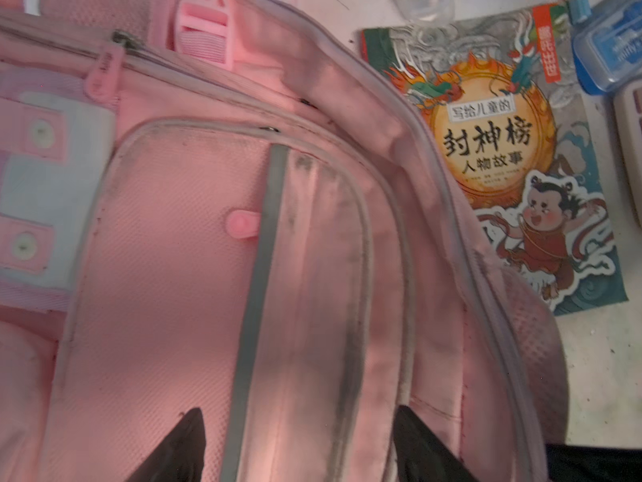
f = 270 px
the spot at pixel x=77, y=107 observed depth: 5.5 inches
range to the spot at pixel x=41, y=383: 4.9 inches
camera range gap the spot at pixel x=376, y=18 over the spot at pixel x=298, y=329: 3.5 inches
